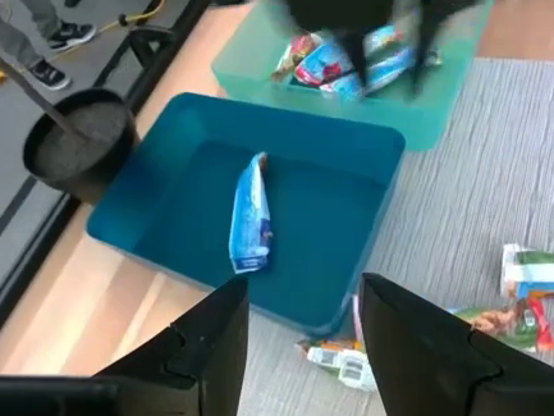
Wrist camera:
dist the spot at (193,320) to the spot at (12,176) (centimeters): 232.1
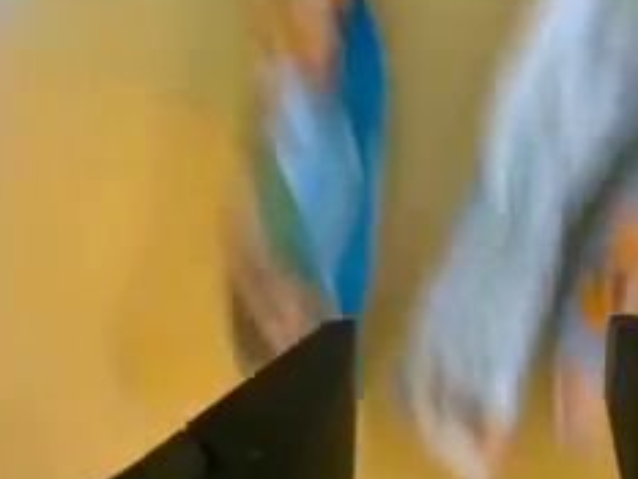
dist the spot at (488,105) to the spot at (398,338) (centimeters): 5.9
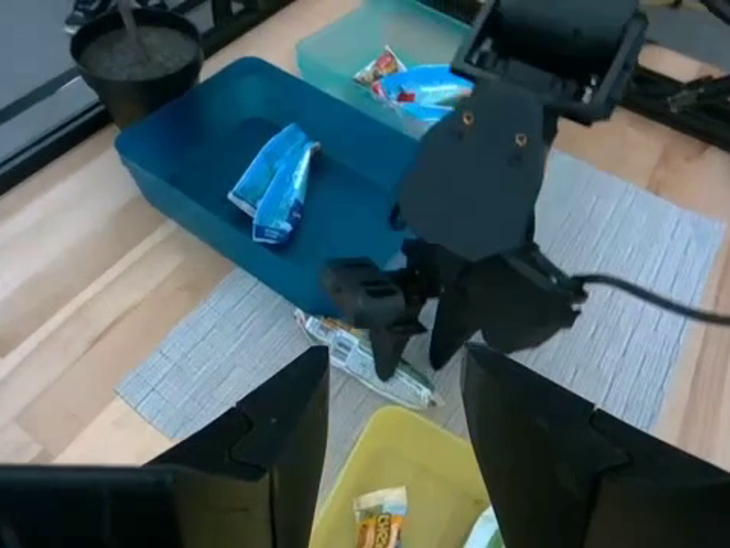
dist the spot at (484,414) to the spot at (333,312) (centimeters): 30.8
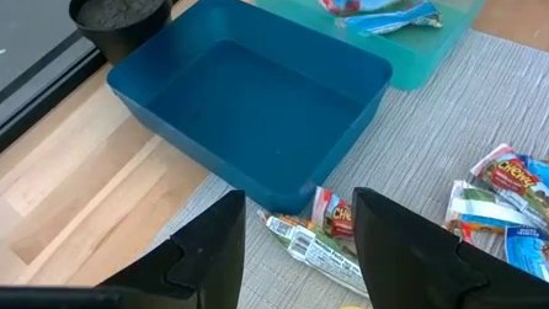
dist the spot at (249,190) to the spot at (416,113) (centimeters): 21.1
